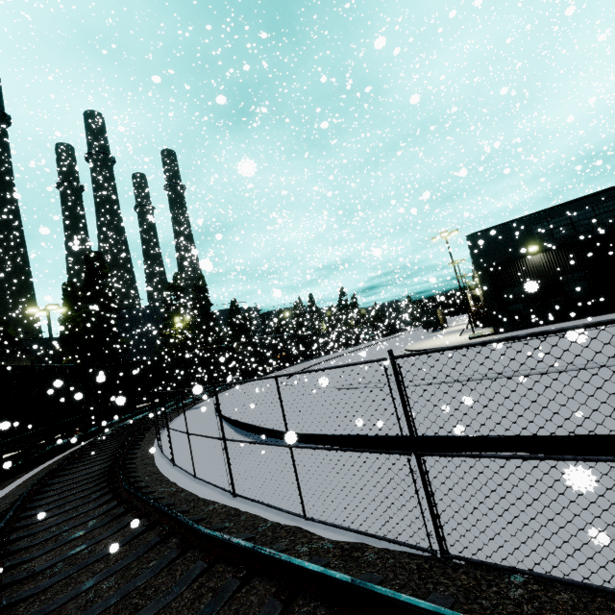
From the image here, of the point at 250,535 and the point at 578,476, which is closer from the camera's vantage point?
the point at 578,476

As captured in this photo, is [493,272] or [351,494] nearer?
[351,494]

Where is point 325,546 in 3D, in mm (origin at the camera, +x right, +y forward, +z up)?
(215, 3711, -2882)

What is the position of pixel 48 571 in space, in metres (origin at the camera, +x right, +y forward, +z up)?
(-3.77, 4.47, -3.84)

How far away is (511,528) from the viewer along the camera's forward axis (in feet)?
11.0

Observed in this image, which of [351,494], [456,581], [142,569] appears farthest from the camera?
[351,494]

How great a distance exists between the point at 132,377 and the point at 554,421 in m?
27.5

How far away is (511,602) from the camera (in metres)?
2.47

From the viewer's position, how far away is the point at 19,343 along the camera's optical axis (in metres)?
37.7

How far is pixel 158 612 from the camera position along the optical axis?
3172mm

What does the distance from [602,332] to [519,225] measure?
33.0 feet

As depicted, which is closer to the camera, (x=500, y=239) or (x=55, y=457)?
(x=55, y=457)

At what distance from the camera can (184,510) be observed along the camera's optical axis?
537cm

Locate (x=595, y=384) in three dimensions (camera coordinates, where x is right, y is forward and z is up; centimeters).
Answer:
(646, 690, -174)

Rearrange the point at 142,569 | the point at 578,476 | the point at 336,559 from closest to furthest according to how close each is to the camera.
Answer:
the point at 578,476, the point at 336,559, the point at 142,569

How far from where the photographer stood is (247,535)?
4.14m

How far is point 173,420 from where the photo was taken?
18.2 meters

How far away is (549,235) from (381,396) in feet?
65.0

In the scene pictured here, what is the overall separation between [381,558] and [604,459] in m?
2.34

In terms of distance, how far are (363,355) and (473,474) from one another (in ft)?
14.1

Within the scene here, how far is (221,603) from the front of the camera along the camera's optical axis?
3037mm

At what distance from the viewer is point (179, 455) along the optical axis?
9836 mm

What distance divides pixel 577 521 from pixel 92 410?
922 inches
